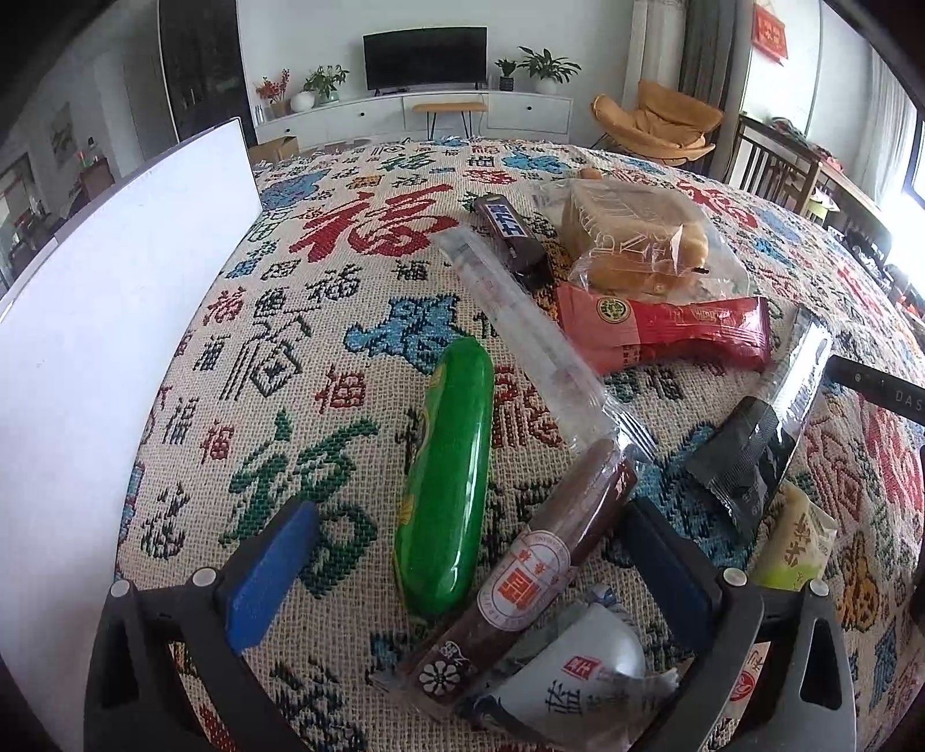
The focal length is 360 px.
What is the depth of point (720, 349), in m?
0.132
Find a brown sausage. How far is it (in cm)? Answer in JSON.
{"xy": [550, 556], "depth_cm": 8.4}
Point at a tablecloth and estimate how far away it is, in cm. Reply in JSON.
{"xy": [324, 324], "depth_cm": 16.2}
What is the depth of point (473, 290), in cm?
16.4
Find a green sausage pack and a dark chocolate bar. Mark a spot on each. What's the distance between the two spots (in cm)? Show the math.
Green sausage pack: pixel (446, 480), depth: about 9.6 cm
Dark chocolate bar: pixel (509, 238), depth: about 17.7 cm
Offset across the image: about 11.2 cm
Depth offset = 17.7 - 9.6 = 8.1 cm
Straight-line distance = sqrt(offset across the image^2 + depth offset^2) = sqrt(11.2^2 + 8.1^2) = 13.8 cm
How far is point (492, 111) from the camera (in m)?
1.870
